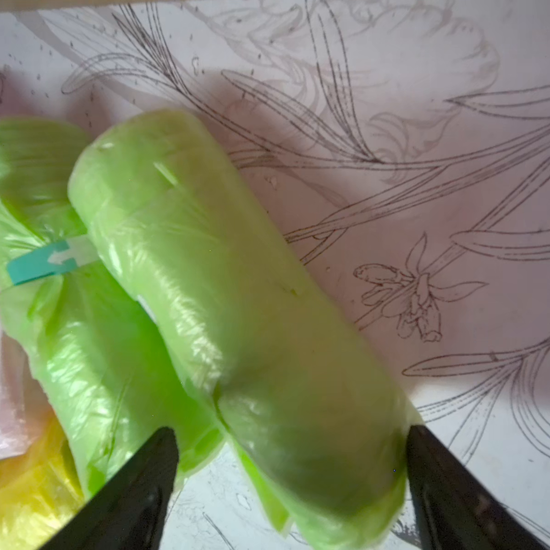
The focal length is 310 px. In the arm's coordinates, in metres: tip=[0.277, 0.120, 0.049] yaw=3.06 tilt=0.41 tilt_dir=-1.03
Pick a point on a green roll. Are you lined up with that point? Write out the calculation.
Green roll: pixel (293, 381)
Spot straight below the gripper: (291, 445)
Error right in the image ≈ 0.001 m
Error up in the image ≈ 0.021 m
Image right, in the arm's axes = (cos(yaw), sin(yaw)) = (cos(3.06), sin(3.06)) = (-0.997, 0.082)
Image up, in the arm's axes = (-sin(yaw), cos(yaw)) = (-0.082, -0.997)
Move = error right × image right + error up × image up = 0.001 × (-0.997, 0.082) + 0.021 × (-0.082, -0.997) = (-0.003, -0.021) m
Target = tip + move = (0.277, 0.120) + (-0.003, -0.021) = (0.274, 0.099) m
Distance to move = √((-0.003)² + (-0.021)²) = 0.021 m
Lined up (within 0.02 m)? 0.021 ≥ 0.02, so no
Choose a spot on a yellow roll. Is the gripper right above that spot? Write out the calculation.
Yellow roll: pixel (20, 497)
Spot straight below the gripper: (291, 445)
Error right in the image ≈ -0.118 m
Error up in the image ≈ -0.044 m
Image right, in the arm's axes = (cos(yaw), sin(yaw)) = (cos(3.06), sin(3.06)) = (-0.997, 0.082)
Image up, in the arm's axes = (-sin(yaw), cos(yaw)) = (-0.082, -0.997)
Move = error right × image right + error up × image up = -0.118 × (-0.997, 0.082) + (-0.044) × (-0.082, -0.997) = (0.121, 0.034) m
Target = tip + move = (0.277, 0.120) + (0.121, 0.034) = (0.398, 0.154) m
Distance to move = √(0.121² + 0.034²) = 0.126 m
Lined up (within 0.02 m)? 0.126 ≥ 0.02, so no
